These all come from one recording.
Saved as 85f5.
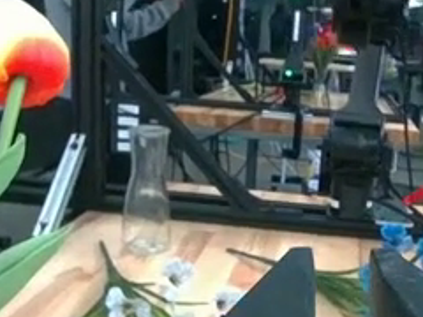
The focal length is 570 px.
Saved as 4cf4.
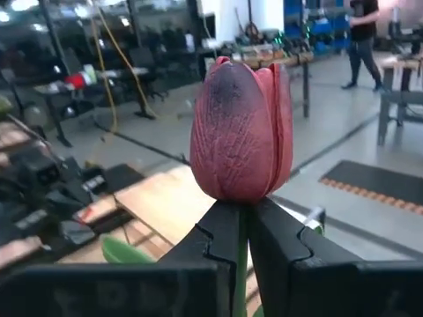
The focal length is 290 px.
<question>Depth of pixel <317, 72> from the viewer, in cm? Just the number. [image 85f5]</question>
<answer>193.9</answer>
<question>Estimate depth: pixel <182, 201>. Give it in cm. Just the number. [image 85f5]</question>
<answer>83.0</answer>
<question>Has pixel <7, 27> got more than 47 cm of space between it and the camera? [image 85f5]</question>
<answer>no</answer>
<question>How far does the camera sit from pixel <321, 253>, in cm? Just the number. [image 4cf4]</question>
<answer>6.0</answer>
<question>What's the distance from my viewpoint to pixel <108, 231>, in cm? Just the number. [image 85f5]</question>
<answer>74.7</answer>
